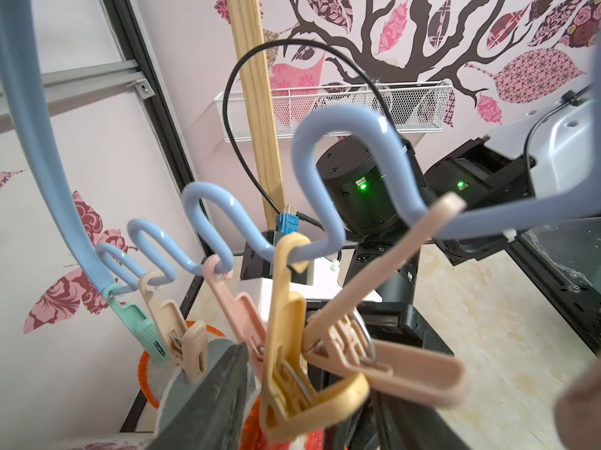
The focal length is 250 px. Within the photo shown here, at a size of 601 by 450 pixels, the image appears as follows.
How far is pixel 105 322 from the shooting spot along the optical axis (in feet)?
1.33

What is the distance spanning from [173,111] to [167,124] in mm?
32

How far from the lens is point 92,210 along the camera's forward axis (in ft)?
1.30

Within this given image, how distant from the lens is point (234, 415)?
0.08 metres

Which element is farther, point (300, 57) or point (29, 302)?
point (300, 57)

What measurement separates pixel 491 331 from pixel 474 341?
4.1 centimetres

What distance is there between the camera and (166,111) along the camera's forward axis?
1.773 feet

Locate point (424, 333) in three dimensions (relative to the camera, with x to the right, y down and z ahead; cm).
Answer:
(7.7, 6.2, 15.7)

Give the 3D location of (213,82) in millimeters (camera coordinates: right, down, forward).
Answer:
(-183, -282, 522)

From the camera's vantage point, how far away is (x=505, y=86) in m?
0.50

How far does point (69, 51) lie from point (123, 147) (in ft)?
0.48

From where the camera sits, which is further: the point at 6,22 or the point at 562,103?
the point at 562,103

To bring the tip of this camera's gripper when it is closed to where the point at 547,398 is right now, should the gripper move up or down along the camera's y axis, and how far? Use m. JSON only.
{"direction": "down", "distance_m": 0.182}

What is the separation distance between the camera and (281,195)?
0.28m

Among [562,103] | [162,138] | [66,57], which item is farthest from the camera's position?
[162,138]

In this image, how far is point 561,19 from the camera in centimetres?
43.2

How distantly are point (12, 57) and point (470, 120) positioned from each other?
669mm

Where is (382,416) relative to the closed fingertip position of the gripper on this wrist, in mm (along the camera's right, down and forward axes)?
(23, 7, -20)

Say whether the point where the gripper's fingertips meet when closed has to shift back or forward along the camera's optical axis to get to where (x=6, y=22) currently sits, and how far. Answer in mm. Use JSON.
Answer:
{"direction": "back", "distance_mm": 19}

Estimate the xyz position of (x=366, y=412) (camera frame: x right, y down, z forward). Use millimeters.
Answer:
(43, 114, 168)

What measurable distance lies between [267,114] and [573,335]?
1.925ft

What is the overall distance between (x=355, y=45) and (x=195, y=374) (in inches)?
21.18

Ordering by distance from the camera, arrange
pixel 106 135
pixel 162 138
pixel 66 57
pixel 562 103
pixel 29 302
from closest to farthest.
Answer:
pixel 562 103 < pixel 29 302 < pixel 66 57 < pixel 106 135 < pixel 162 138

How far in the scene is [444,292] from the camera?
1.692 ft

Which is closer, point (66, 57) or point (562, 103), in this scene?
point (562, 103)

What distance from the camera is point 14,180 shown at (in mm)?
299

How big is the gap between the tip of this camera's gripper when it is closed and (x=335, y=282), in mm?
70
